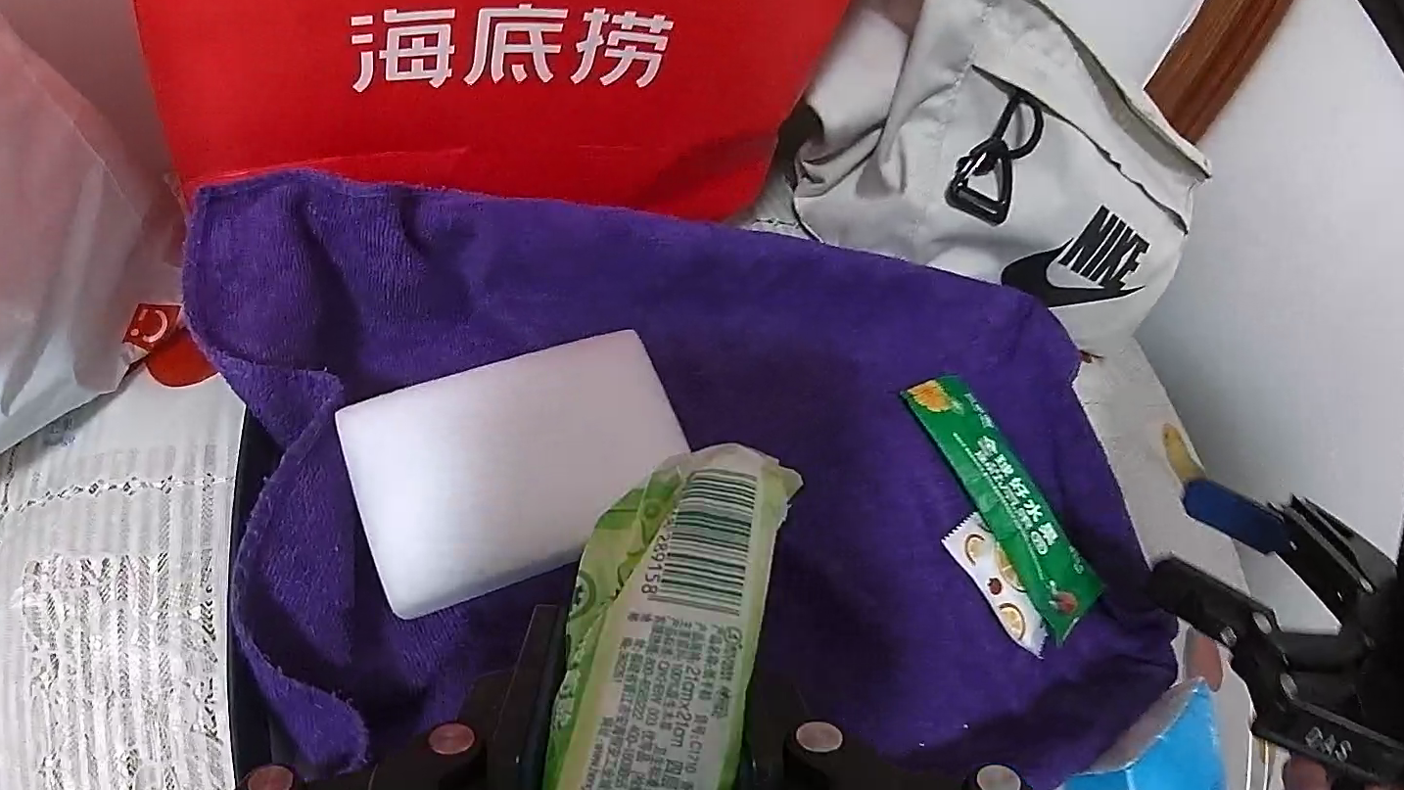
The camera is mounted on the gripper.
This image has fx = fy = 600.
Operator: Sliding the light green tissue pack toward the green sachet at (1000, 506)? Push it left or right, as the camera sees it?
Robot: right
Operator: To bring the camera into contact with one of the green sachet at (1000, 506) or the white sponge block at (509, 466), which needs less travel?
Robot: the white sponge block
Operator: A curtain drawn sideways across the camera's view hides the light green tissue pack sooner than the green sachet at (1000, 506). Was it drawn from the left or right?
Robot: left
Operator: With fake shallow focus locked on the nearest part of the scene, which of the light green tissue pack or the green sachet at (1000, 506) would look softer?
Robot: the green sachet
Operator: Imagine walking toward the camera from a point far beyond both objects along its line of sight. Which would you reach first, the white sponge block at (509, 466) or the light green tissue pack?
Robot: the white sponge block
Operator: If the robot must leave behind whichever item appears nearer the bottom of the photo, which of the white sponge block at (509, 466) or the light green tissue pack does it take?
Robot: the white sponge block
